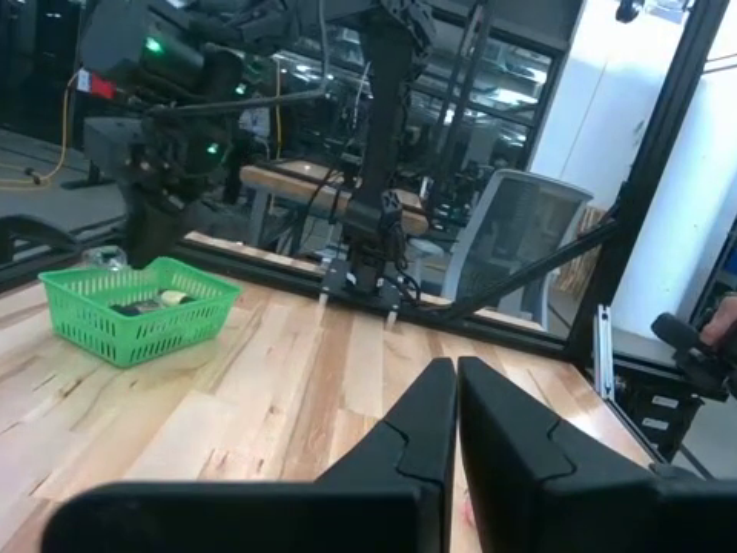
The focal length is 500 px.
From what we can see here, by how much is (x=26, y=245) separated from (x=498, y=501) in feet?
2.391

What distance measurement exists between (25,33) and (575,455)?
200.94 inches

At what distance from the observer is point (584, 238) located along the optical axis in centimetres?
73.6

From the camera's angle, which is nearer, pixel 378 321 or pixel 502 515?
pixel 502 515

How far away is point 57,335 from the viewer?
48.8cm

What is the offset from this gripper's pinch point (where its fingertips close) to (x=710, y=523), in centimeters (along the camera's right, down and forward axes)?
(0.4, -0.3, -7.5)

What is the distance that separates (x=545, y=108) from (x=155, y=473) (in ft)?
12.389

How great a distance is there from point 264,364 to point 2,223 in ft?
1.223

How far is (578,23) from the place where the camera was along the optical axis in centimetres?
356.9

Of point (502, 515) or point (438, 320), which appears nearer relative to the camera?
point (502, 515)

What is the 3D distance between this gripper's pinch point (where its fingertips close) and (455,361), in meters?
0.561

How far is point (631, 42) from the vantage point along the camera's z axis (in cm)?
349.4

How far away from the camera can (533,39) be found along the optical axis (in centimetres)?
373.4

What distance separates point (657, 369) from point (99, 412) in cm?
81.3

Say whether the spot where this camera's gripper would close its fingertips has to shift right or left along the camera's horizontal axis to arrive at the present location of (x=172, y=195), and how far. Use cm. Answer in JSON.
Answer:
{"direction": "left", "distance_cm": 19.2}

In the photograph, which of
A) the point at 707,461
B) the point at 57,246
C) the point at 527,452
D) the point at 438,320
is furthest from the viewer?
the point at 707,461

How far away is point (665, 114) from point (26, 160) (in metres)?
4.657

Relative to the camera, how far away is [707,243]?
3466 millimetres

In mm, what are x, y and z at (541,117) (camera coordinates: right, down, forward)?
(1280, -1178, 3578)

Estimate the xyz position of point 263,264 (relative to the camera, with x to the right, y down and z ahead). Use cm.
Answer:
(-16.4, -1.8, 80.5)

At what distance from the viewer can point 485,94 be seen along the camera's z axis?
3.621 m

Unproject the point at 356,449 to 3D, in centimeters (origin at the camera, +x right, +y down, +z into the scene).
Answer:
(-0.1, 2.2, 6.4)

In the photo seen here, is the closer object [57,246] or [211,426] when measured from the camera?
[211,426]

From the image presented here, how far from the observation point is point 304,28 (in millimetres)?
493

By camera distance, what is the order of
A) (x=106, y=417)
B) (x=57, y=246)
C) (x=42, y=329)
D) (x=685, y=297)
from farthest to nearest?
(x=685, y=297)
(x=57, y=246)
(x=42, y=329)
(x=106, y=417)

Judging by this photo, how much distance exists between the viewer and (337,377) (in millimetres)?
548

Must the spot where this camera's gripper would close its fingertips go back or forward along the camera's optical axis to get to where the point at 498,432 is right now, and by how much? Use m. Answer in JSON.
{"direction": "back", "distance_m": 0.038}
